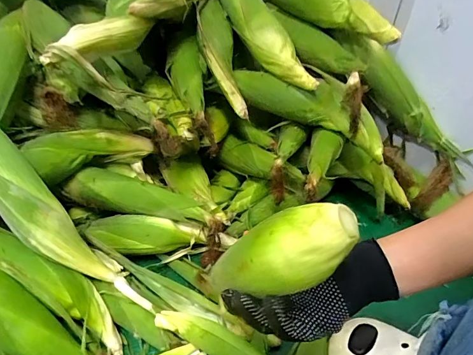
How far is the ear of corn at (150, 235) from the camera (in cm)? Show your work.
Opposite edges: (81, 233), (203, 233)
Physical size ≈ 20.0 cm
Apparent size = 203 - 81 = 122 px
Focal length ≈ 360 px
Distance = focal length × physical size / apparent size = 360 × 20.0 / 122 = 59.0 cm
